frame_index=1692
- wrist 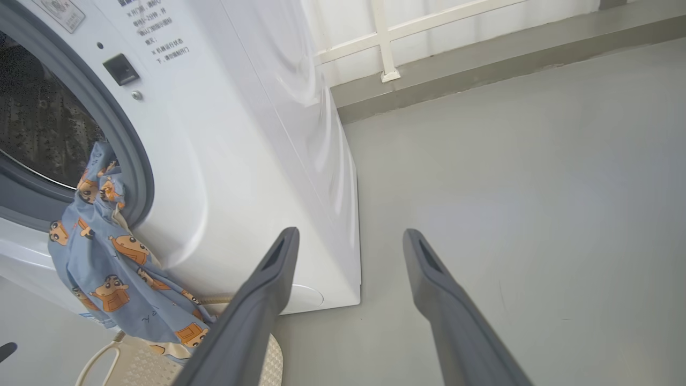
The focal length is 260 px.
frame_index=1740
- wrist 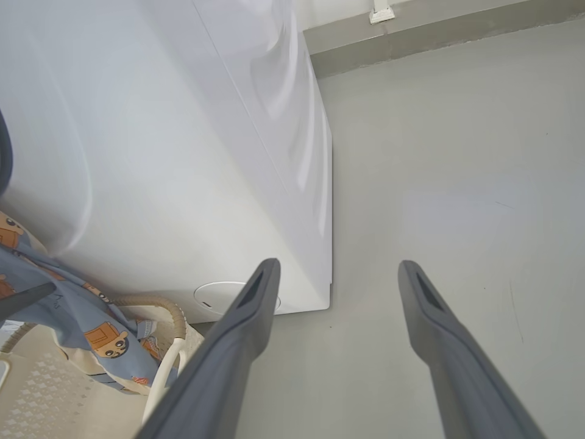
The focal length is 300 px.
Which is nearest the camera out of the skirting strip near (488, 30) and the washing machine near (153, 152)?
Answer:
washing machine
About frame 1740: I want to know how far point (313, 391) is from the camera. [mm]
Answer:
348
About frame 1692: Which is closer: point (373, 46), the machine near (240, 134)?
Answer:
machine near (240, 134)
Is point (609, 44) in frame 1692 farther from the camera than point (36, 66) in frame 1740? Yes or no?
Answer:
Yes
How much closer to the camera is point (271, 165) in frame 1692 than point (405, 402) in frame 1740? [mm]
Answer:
56
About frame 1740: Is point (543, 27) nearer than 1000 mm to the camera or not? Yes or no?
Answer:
Yes
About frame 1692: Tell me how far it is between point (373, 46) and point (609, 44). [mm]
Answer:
689
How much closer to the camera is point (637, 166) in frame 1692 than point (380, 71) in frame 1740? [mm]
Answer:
259
